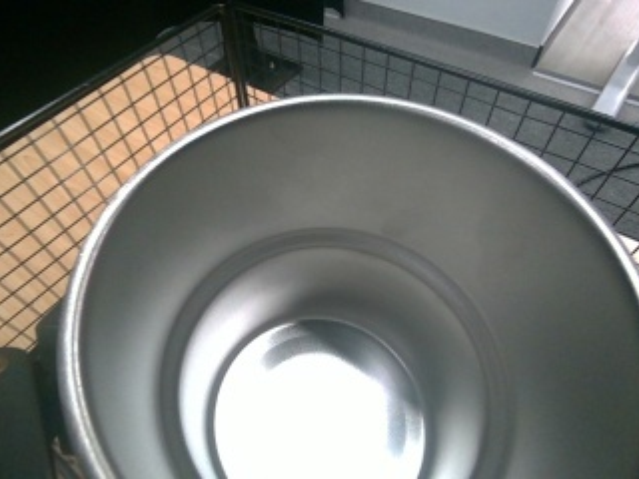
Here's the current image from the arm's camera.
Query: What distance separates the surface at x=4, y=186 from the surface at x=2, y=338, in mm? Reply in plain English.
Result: The real-world distance between the surface at x=4, y=186 and the surface at x=2, y=338 is approximately 161 mm.
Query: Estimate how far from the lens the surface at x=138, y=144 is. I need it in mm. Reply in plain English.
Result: The z-distance from the camera to the surface at x=138, y=144 is 414 mm.
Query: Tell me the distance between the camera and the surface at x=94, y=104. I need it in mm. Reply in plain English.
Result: The surface at x=94, y=104 appears at a camera distance of 454 mm.
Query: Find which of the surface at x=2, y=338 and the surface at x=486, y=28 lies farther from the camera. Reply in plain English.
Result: Of the pair the surface at x=2, y=338 and the surface at x=486, y=28, the one farther out is the surface at x=486, y=28.
